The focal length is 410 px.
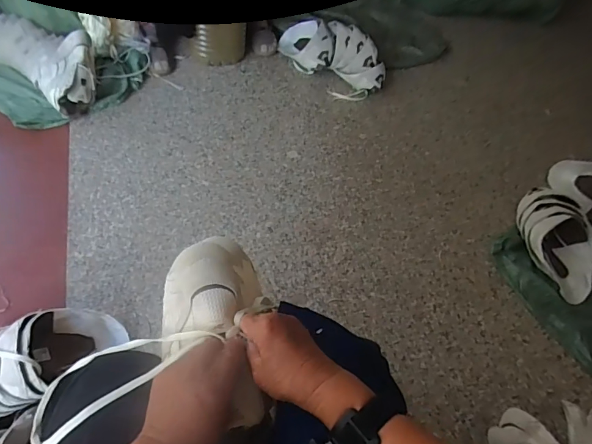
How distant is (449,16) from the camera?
2042mm

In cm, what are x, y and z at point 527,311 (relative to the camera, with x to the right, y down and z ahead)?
(57.3, 22.3, 105.0)

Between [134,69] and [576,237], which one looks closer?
[576,237]

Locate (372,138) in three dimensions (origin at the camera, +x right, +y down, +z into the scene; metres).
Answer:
(0.252, -0.273, 1.392)

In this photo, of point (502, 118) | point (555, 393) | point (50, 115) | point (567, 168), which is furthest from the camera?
point (502, 118)

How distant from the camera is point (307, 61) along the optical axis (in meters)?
1.55

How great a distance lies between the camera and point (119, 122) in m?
1.26

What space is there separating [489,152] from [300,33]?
80.2 cm

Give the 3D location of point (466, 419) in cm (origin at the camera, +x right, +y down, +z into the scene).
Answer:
(35.6, 41.5, 86.8)

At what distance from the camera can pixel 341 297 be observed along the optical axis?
1.00 m

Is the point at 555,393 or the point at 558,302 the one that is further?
the point at 558,302

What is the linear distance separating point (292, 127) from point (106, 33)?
26.83 inches

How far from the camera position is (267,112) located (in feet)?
4.56

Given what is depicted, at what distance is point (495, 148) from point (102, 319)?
52.30 inches

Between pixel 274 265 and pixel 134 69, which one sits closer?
pixel 274 265

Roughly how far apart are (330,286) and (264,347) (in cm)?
64.2

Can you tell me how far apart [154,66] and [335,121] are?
2.115ft

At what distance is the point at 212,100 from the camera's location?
1.39m

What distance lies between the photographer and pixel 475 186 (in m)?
1.31

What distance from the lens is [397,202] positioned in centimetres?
122.1

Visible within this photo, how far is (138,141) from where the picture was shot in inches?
48.15

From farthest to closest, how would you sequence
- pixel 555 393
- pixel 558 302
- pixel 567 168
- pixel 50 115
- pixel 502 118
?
pixel 502 118, pixel 567 168, pixel 50 115, pixel 558 302, pixel 555 393

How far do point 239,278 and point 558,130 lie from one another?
1554 mm
